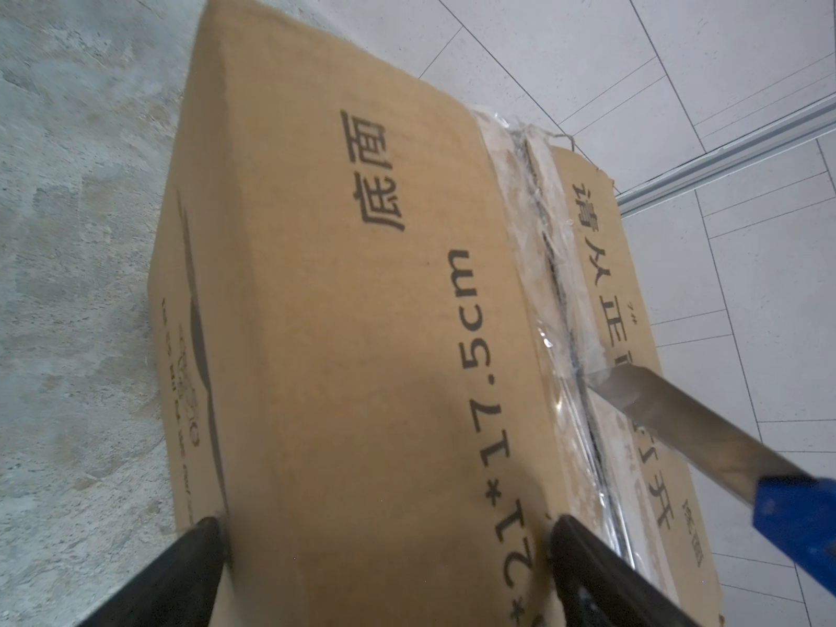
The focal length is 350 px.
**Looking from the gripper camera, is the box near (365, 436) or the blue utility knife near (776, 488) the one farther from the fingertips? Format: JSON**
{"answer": "blue utility knife"}

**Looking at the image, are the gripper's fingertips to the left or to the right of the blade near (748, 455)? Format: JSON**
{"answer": "left"}

